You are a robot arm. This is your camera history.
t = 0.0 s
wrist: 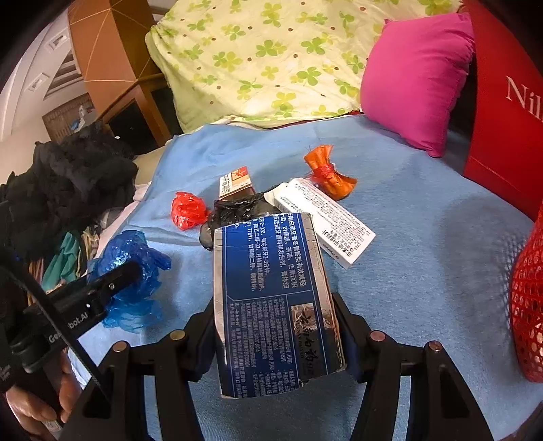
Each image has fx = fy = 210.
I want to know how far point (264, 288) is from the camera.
roughly 9.6 centimetres

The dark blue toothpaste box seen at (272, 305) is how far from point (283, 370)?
roughly 3.1 centimetres

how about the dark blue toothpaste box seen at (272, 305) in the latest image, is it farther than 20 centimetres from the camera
no

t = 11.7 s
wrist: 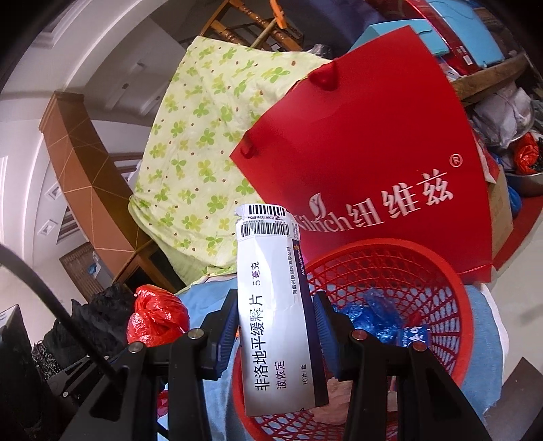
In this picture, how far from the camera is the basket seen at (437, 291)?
roughly 14.8 centimetres

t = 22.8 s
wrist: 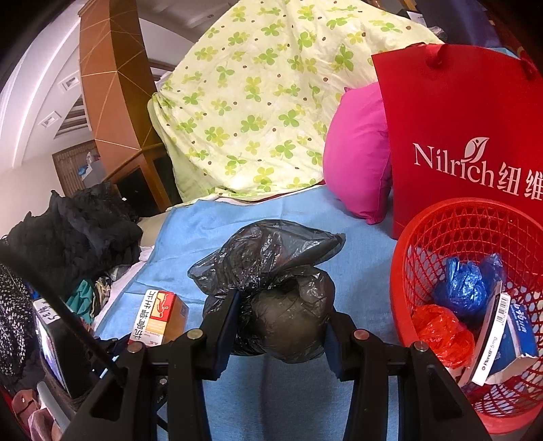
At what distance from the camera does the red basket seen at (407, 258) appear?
roughly 15.2 centimetres

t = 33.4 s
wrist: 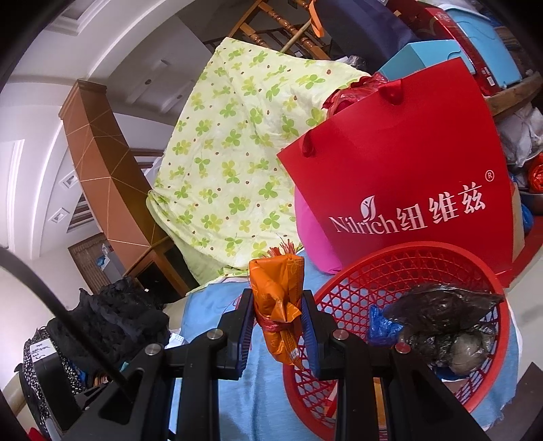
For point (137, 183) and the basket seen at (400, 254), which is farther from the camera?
point (137, 183)

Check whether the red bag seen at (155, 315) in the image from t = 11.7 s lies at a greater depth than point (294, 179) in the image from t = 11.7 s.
no

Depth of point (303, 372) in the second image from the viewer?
roughly 9.1 centimetres

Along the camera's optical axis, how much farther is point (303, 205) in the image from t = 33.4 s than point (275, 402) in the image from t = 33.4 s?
roughly 29.2 centimetres

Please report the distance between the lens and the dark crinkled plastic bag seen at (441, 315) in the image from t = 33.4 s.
roughly 11.7 centimetres

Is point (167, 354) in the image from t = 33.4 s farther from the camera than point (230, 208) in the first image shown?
no

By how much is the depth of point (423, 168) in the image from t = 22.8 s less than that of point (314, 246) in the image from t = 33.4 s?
33.8 centimetres

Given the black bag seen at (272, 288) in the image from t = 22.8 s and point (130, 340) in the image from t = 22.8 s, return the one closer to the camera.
the black bag seen at (272, 288) in the image from t = 22.8 s

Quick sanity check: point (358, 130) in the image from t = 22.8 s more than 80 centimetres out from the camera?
no

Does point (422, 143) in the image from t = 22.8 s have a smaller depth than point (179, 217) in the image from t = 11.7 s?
yes

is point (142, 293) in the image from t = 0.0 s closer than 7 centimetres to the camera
no

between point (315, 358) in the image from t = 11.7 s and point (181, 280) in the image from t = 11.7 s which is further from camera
point (181, 280) in the image from t = 11.7 s

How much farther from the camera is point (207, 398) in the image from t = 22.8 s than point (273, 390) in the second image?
11.8 centimetres

